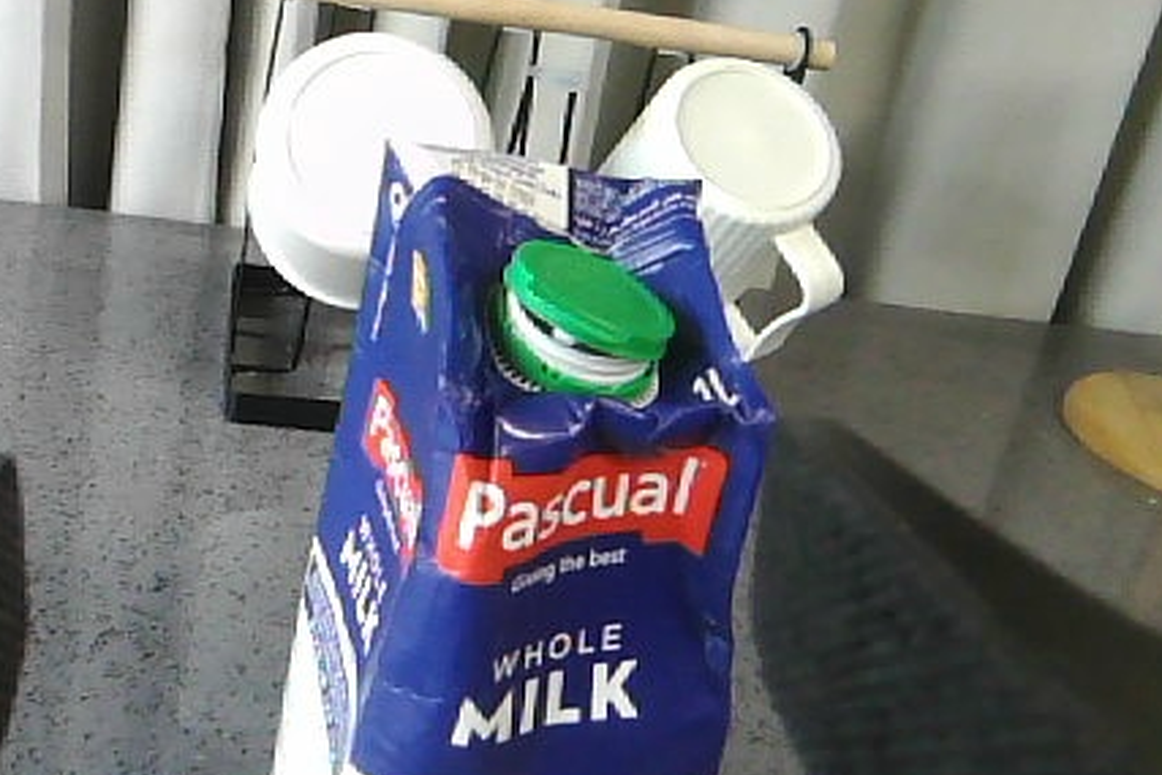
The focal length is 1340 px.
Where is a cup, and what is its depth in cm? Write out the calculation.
Location: (733, 126)
Endpoints: (666, 80), (834, 298)
Apparent span = sqrt((834 - 666)^2 + (298 - 80)^2) = 275 px
Actual span ≈ 10.1 cm
Distance from the camera = focal length * actual span / apparent span = 1340 * 10.1 / 275 = 49.2 cm
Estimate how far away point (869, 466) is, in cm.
10.3
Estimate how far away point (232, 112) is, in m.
0.705
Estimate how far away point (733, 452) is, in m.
0.218
